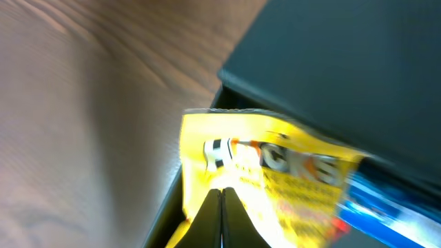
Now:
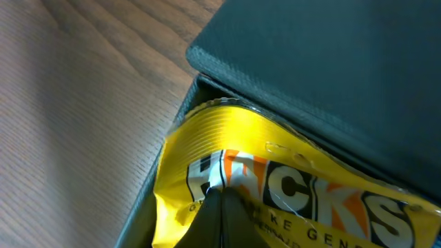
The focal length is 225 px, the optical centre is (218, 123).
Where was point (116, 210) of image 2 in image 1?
[147, 189]
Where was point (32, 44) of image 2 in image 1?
[87, 67]
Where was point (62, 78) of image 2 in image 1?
[109, 91]
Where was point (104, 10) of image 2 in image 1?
[144, 45]
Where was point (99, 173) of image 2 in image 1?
[134, 161]
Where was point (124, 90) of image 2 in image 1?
[157, 99]
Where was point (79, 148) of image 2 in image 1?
[119, 142]
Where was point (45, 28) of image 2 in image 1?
[98, 56]
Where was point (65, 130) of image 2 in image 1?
[108, 129]
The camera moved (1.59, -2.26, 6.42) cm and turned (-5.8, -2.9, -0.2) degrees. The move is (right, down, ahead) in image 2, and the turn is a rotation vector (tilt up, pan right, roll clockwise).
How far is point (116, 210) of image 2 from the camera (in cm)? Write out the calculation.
In image 1: (147, 189)
Lens distortion: small
Corrected for the turn = (147, 189) rotated by (5.8, 2.9, 0.2) degrees = (161, 164)
Disparity in y = 164 − 210 = -46 px
Pixels from centre = 164 − 123 = 41 px
Depth = (focal length × move down − pixels from centre × move ahead) / disparity = (225 × (-2.26) − 41 × 6.42) / (-46) = (-508.5 − 263.22) / (-46) = -771.72 / (-46) = 16.8 cm
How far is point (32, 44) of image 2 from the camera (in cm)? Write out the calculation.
In image 1: (87, 67)
Lens distortion: small
Corrected for the turn = (87, 67) rotated by (5.8, 2.9, 0.2) degrees = (98, 44)
Disparity in x = 98 − 32 = 66 px
Pixels from centre = 98 − 218 = -120 px
Depth = (focal length × move right − pixels from centre × move ahead) / disparity = (225 × 1.59 − (-120) × 6.42) / 66 = (357.75 − (-770.4)) / 66 = 1128.15 / 66 = 17.1 cm
